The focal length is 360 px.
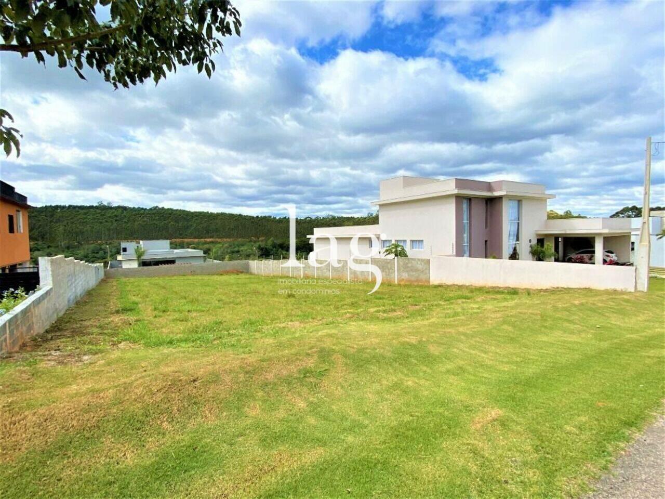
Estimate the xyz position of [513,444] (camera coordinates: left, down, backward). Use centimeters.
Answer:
(-148, 160, -294)

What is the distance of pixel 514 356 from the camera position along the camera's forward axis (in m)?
5.27

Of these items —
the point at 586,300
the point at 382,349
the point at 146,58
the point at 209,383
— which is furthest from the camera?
the point at 586,300

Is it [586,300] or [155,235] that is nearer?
[586,300]

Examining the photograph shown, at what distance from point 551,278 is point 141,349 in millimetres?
14062

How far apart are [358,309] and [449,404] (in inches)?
270

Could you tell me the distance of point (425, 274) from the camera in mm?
18266

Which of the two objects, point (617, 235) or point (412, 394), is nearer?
point (412, 394)

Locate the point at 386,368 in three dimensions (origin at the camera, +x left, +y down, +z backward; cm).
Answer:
(-66, 146, -443)

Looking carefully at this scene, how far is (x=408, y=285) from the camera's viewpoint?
59.5 feet

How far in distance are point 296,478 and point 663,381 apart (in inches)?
188

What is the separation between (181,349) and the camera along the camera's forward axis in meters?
5.45

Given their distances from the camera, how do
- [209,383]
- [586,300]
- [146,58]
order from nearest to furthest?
[146,58] < [209,383] < [586,300]

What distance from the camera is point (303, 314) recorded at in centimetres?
933

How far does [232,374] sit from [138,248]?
5036 cm

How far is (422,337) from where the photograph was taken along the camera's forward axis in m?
5.77

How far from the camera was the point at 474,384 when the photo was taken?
163 inches

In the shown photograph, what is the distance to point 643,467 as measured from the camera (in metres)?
2.73

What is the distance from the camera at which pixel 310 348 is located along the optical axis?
482 centimetres

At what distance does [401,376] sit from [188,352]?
9.93 ft

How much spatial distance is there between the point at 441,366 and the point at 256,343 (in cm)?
285

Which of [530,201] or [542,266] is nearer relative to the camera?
[542,266]

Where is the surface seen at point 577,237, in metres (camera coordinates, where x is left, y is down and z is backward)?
(-18.33, -0.87, -26.80)
